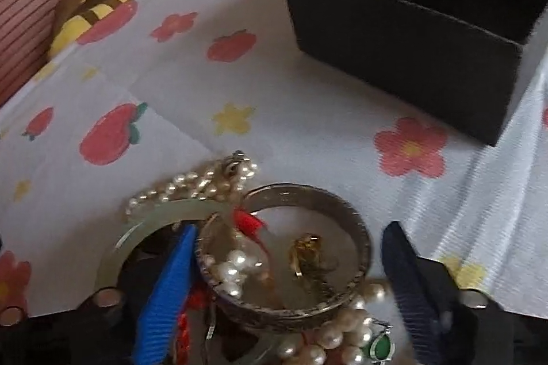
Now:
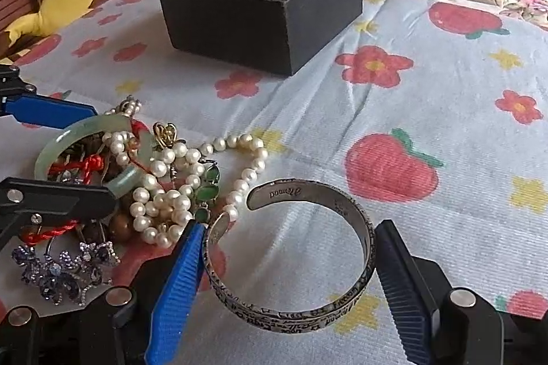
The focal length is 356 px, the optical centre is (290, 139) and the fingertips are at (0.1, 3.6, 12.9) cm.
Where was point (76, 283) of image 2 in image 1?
out of view
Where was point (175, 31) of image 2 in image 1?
[306, 29]
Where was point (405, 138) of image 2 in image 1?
out of view
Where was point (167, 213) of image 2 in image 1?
out of view
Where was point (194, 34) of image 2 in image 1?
[338, 41]
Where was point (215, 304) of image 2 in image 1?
out of view
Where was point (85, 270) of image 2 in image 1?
out of view
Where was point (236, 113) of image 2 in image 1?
[415, 214]
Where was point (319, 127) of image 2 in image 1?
[534, 263]
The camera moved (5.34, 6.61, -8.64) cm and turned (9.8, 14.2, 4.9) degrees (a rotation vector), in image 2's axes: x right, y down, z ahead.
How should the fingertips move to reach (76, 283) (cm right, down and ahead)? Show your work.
Same point in image 1: out of view, so can't triangulate
Depth by eye ≈ 12.5 cm
Right of the camera ≈ -9.3 cm
Down from the camera ≈ 6.2 cm
From the fingertips = (right, down, depth) − fingertips = (-9.3, 6.2, 12.5) − (0.1, 3.6, 12.9) = (-9.4, 2.6, -0.4) cm
Is that point where the fingertips would close? no
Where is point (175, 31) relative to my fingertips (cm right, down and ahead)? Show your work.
Same point in image 1: (306, 29)
Lens distortion: too large to triangulate
Depth by eye ≈ 27.6 cm
Right of the camera ≈ -9.6 cm
Down from the camera ≈ -9.1 cm
From the fingertips = (right, down, depth) − fingertips = (-9.6, -9.1, 27.6) − (0.1, 3.6, 12.9) = (-9.7, -12.7, 14.7) cm
Is that point where the fingertips would close? no
